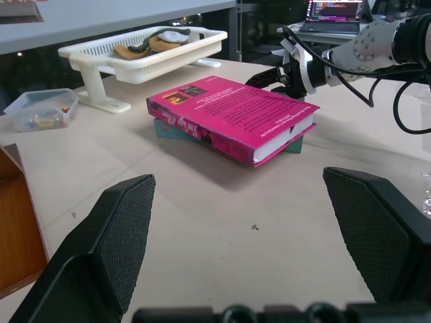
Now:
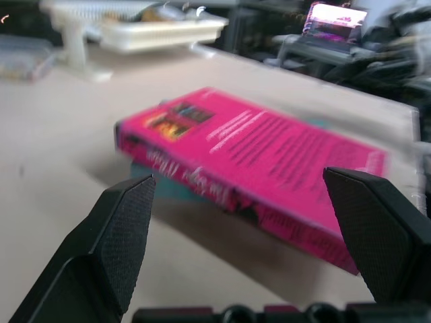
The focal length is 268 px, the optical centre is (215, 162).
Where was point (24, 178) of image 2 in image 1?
[79, 224]
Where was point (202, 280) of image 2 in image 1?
[241, 297]
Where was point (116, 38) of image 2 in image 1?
[129, 73]
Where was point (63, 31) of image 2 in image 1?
[82, 75]
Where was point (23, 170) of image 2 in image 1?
[77, 216]
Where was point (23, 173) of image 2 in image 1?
[77, 219]
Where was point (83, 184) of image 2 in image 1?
hidden
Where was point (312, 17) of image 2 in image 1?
[313, 1]
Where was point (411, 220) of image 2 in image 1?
on the gripper
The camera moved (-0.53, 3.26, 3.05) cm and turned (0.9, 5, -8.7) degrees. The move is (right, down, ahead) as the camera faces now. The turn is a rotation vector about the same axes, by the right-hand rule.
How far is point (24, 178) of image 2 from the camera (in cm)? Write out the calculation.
In image 1: (79, 224)
Lens distortion: small
With the camera's turn undone = (79, 224) rotated by (-0.9, -5, 8.7) degrees = (39, 207)
Shift in y = 207 − 178 = 29 px
Pixels from centre = 207 − 162 = 45 px
Depth = (focal length × move down − pixels from centre × move ahead) ÷ shift = (268 × 3.26 − 45 × 3.05) ÷ 29 = (873.68 − 137.25) ÷ 29 = 736.43 ÷ 29 = 25.4 cm
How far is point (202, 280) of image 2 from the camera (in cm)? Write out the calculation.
In image 1: (241, 297)
Lens distortion: small
With the camera's turn undone = (241, 297) rotated by (-0.9, -5, 8.7) degrees = (197, 303)
Shift in y = 303 − 280 = 23 px
Pixels from centre = 303 − 162 = 141 px
Depth = (focal length × move down − pixels from centre × move ahead) ÷ shift = (268 × 3.26 − 141 × 3.05) ÷ 23 = (873.68 − 430.05) ÷ 23 = 443.63 ÷ 23 = 19.3 cm
